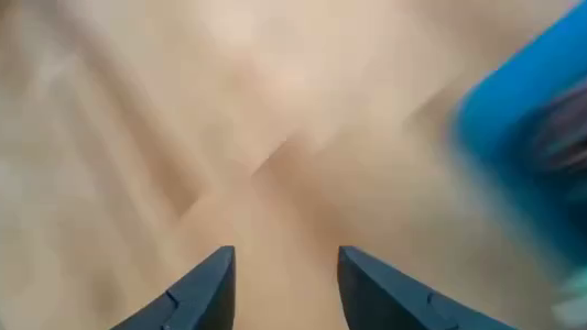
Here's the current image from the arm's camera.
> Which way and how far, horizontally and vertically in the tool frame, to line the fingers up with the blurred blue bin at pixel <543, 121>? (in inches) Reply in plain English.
The in-plane displacement from the gripper axis to the blurred blue bin at pixel <543, 121> amounts to 4.1 in to the right and 1.4 in up.
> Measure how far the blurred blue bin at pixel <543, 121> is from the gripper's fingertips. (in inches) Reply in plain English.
Around 4.7 in to the blurred blue bin at pixel <543, 121>.
